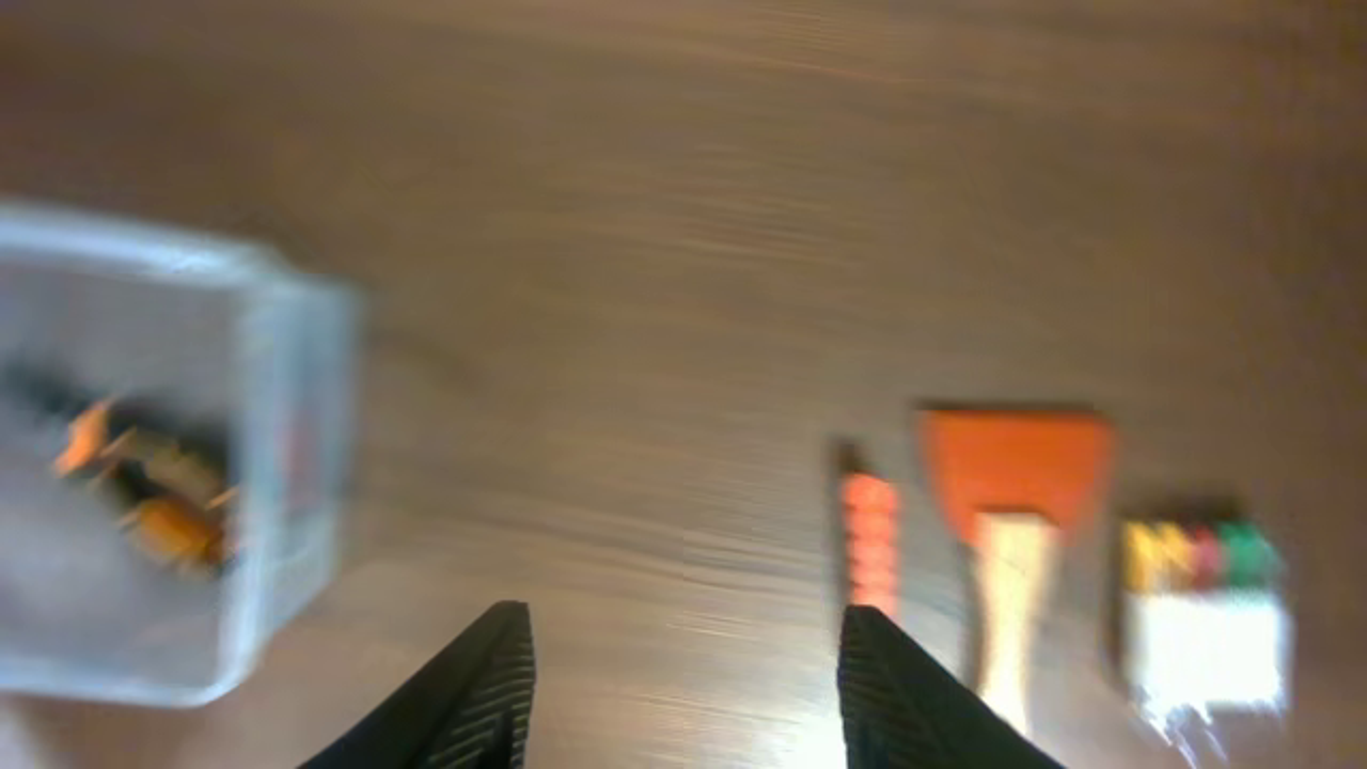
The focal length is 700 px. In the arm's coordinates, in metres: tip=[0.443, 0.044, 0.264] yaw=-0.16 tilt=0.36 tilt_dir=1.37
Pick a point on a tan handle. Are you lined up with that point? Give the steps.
Tan handle: at (1017, 537)
Going straight down, the gripper lands at: (671, 412)
Gap right in the image ≈ 0.179 m
Gap up in the image ≈ -0.062 m
Image right, in the arm's axes = (cos(yaw), sin(yaw)) = (cos(-0.16), sin(-0.16)) = (0.987, -0.159)
Image up, in the arm's axes = (-sin(yaw), cos(yaw)) = (0.159, 0.987)
Move = gap right × image right + gap up × image up = 0.179 × (0.987, -0.159) + (-0.062) × (0.159, 0.987) = (0.167, -0.090) m
Target = tip + move = (0.443, 0.044) + (0.167, -0.090) = (0.610, -0.046) m
Length of the move = √(0.167² + (-0.090)²) = 0.190 m
Lined up (within 0.02 m)? 0.190 ≥ 0.02, so no
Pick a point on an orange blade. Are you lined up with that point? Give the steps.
Orange blade: at (1017, 460)
Going straight down, the gripper lands at: (671, 412)
Gap right in the image ≈ 0.182 m
Gap up in the image ≈ -0.023 m
Image right, in the arm's axes = (cos(yaw), sin(yaw)) = (cos(-0.16), sin(-0.16)) = (0.987, -0.159)
Image up, in the arm's axes = (-sin(yaw), cos(yaw)) = (0.159, 0.987)
Move = gap right × image right + gap up × image up = 0.182 × (0.987, -0.159) + (-0.023) × (0.159, 0.987) = (0.176, -0.052) m
Target = tip + move = (0.443, 0.044) + (0.176, -0.052) = (0.619, -0.008) m
Length of the move = √(0.176² + (-0.052)²) = 0.184 m
Lined up (within 0.02 m)? 0.184 ≥ 0.02, so no
